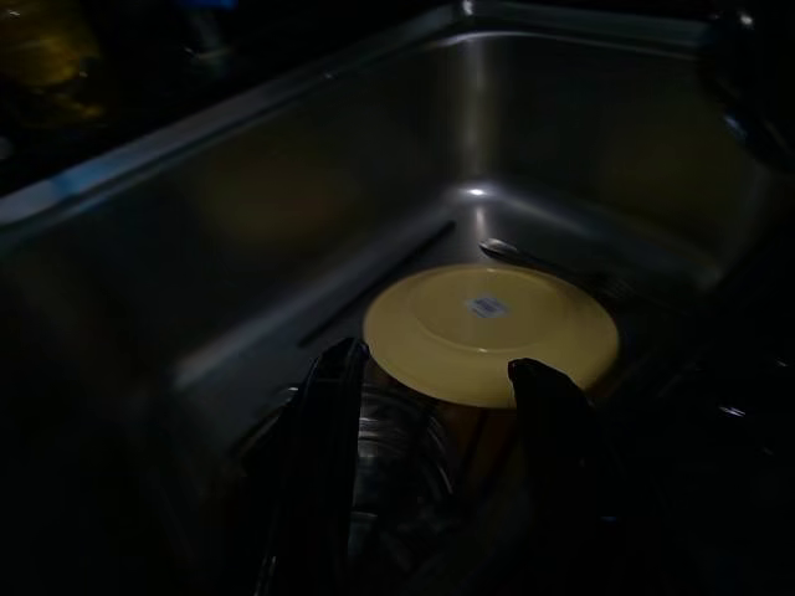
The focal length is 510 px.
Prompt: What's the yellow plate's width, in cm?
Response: 20.2

